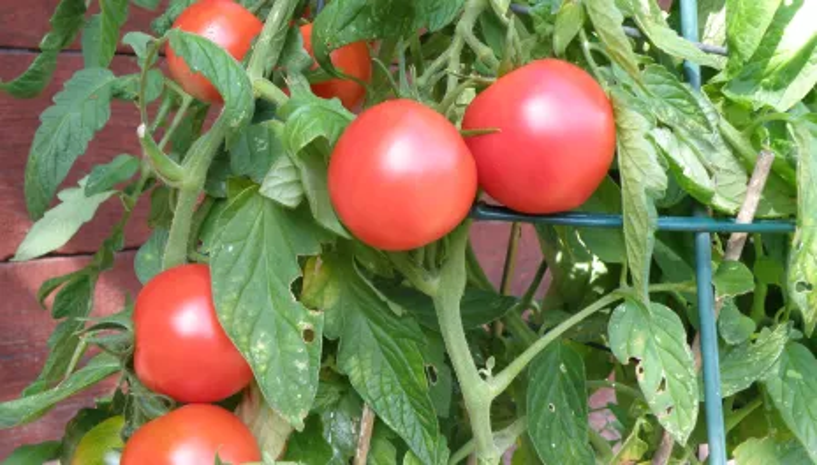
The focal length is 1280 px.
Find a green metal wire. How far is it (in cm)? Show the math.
Pixel: (618, 221)
Endpoints: (471, 214), (791, 228)
Size in pixels = √((791 - 471)² + (228 - 214)²) = 320 px
True size ≈ 14.1 cm
Depth = focal length · true size / size in pixels = 1280 · 14.1 / 320 = 56.4 cm
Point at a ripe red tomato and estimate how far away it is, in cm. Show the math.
Pixel: (543, 138)
Endpoints: (518, 210), (566, 62)
Size in pixels = √((566 - 518)² + (210 - 62)²) = 156 px
True size ≈ 6.5 cm
Depth = focal length · true size / size in pixels = 1280 · 6.5 / 156 = 53.3 cm
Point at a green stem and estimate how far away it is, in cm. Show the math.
Pixel: (562, 328)
Endpoints: (488, 381), (687, 282)
Size in pixels = √((687 - 488)² + (381 - 282)²) = 222 px
True size ≈ 10.2 cm
Depth = focal length · true size / size in pixels = 1280 · 10.2 / 222 = 58.8 cm
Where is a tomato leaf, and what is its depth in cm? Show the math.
Pixel: (268, 298)
Endpoints: (247, 189), (296, 427)
Size in pixels = √((296 - 247)² + (427 - 189)²) = 243 px
True size ≈ 10.5 cm
Depth = focal length · true size / size in pixels = 1280 · 10.5 / 243 = 55.3 cm
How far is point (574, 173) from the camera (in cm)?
53.4
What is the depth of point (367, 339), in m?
0.593
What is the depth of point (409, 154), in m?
0.526
